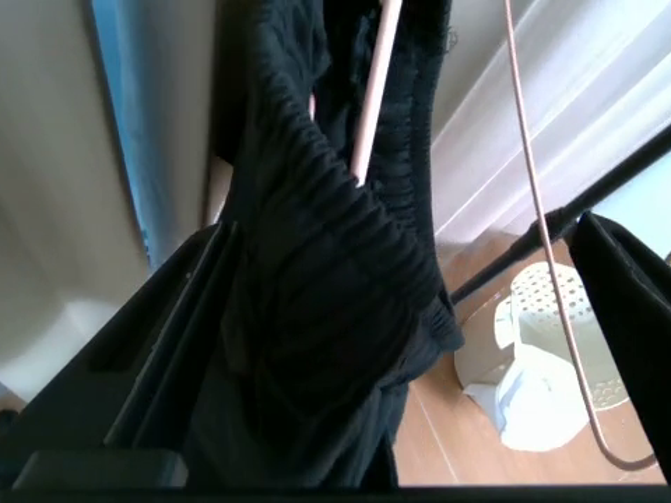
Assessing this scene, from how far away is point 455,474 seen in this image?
1.145 meters

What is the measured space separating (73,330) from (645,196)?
5.173 ft

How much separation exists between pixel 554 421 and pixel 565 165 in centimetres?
61.0

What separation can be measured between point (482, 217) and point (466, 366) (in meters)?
0.404

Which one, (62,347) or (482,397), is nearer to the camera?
(62,347)

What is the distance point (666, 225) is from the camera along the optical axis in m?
1.333

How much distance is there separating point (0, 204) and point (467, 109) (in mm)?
666

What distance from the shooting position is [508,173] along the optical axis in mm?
1015

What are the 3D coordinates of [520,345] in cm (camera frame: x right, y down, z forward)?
(41.3, 21.1, 98.9)

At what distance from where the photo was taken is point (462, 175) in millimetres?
952

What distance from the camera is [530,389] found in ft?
3.082

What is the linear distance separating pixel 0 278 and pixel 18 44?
38.8cm

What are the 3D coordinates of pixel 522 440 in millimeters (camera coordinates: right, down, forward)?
(405, 413, 960)

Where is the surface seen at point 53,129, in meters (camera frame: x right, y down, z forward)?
(-0.271, -0.118, 0.462)

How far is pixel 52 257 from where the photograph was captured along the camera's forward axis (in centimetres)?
65.9

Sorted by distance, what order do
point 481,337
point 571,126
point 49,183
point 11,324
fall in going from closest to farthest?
point 49,183 < point 11,324 < point 571,126 < point 481,337

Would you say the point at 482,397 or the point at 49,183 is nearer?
the point at 49,183

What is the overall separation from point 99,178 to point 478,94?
0.563 metres

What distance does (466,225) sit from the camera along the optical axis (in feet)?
3.981

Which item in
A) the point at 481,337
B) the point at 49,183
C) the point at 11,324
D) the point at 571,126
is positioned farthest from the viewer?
the point at 481,337

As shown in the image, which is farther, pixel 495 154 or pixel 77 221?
pixel 495 154

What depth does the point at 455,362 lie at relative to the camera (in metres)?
1.281

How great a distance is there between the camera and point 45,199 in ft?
1.809
